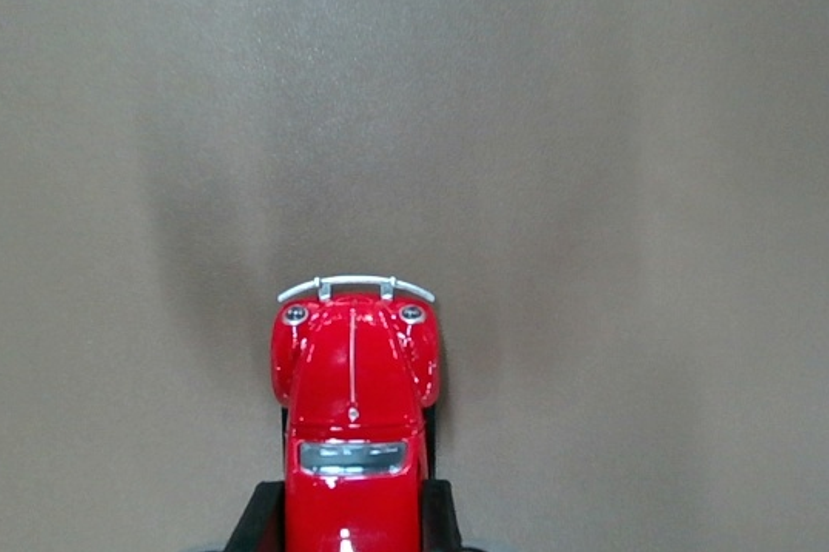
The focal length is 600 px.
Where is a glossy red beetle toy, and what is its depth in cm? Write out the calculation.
Position in the image: (353, 352)
Edges: (285, 464), (427, 464)
Size in pixels = 427 - 285 = 142 px
Actual size ≈ 3.5 cm
Distance = focal length × actual size / size in pixels = 600 × 3.5 / 142 = 14.8 cm
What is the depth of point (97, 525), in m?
0.181
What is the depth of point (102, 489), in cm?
18.0
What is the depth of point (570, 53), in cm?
16.6
